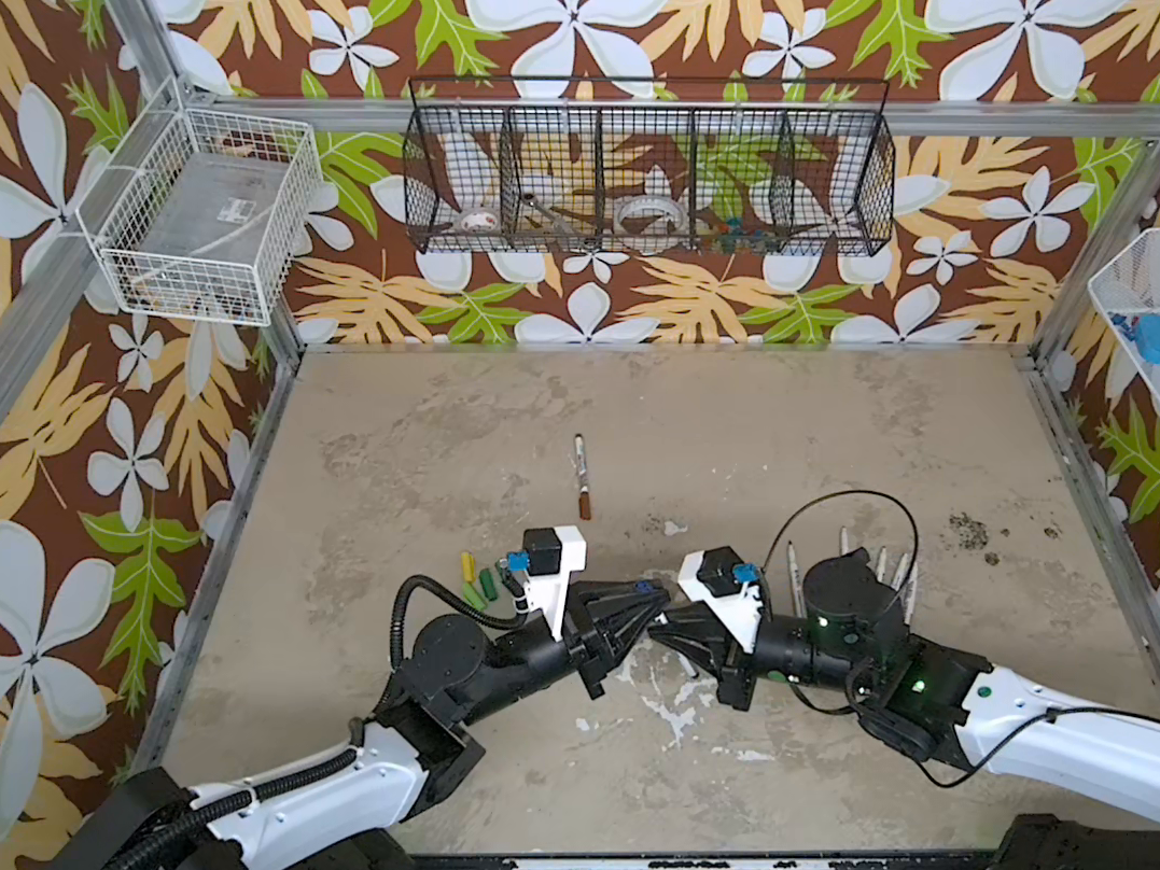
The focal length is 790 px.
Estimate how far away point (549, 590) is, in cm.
65.3
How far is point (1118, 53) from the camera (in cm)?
90.5
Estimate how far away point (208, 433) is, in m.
1.037
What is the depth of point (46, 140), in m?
0.749
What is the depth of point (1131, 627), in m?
0.959
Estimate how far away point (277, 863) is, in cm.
49.5
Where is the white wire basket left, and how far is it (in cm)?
(205, 218), 86.9 cm
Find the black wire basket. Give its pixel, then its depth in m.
(602, 164), 0.983 m
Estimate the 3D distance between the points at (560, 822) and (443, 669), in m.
0.319
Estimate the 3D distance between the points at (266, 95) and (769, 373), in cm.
76.7
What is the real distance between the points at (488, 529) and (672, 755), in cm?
36.4
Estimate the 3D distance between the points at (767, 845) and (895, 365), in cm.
71.7
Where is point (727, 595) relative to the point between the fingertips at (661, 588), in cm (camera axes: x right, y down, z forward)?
5.0, -1.0, -7.9
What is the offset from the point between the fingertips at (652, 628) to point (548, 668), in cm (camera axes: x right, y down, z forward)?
-9.0, 1.6, -7.0
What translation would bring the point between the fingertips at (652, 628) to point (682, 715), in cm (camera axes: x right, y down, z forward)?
3.8, 13.1, 13.6
